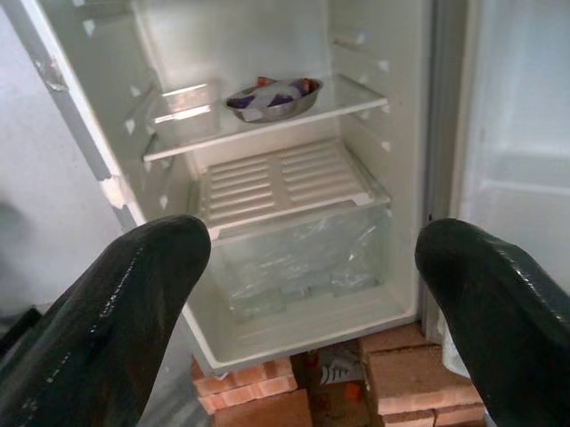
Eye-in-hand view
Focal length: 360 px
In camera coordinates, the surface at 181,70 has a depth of 0.690 metres.
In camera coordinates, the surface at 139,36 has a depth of 0.630 metres.
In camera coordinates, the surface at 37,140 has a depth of 0.824 metres.
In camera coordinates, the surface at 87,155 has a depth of 0.418 metres.
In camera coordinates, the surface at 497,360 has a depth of 0.071 metres.
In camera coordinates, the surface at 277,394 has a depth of 0.785 metres.
